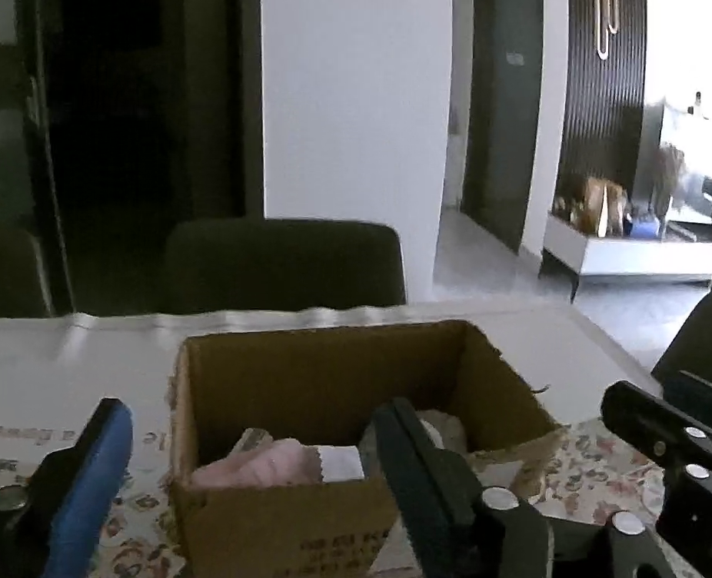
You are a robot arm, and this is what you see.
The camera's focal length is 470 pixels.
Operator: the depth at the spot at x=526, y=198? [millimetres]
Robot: 2937 millimetres
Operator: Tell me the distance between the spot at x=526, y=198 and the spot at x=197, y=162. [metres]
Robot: 2.21 metres
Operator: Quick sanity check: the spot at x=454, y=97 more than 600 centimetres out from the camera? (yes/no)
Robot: No
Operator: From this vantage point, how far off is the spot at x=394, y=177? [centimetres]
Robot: 151 centimetres
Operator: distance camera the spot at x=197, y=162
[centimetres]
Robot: 148 centimetres
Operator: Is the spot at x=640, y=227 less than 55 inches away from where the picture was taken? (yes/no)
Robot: No
